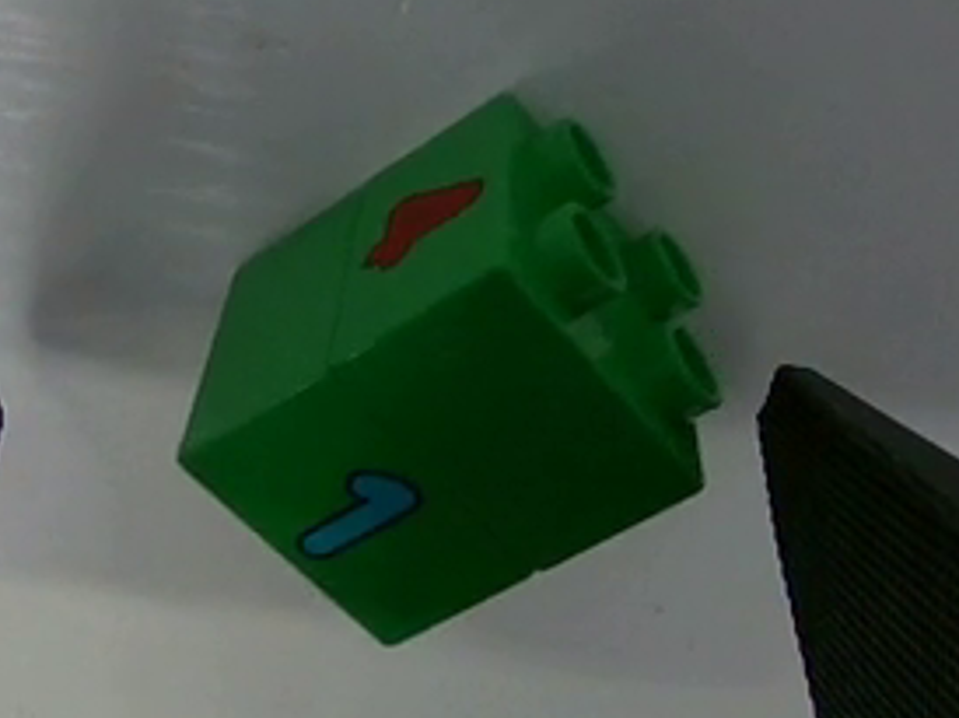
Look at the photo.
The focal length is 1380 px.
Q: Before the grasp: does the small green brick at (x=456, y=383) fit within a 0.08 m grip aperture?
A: yes
